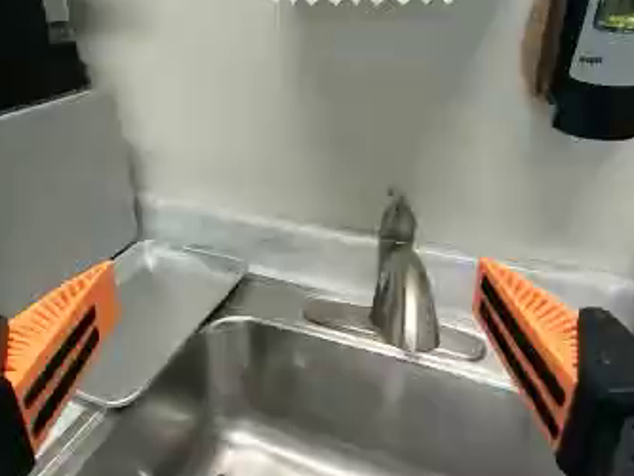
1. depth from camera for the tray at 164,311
That's 72cm.
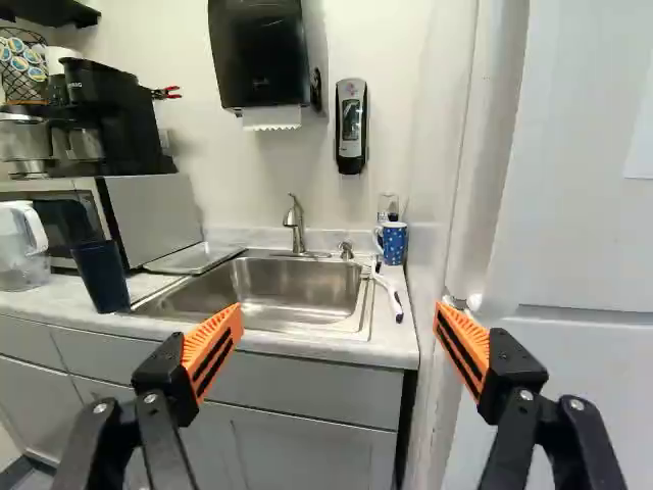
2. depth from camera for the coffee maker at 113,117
That's 78cm.
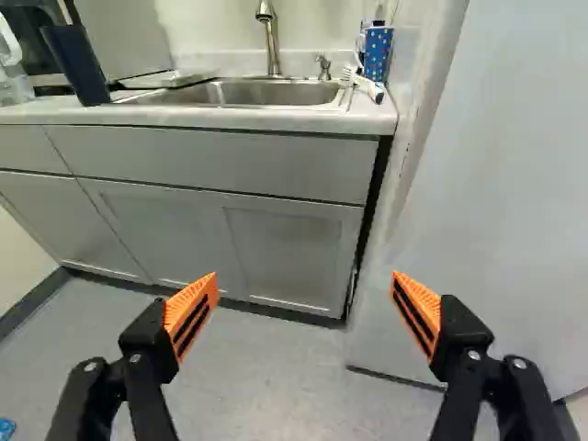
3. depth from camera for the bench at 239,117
That's 47cm.
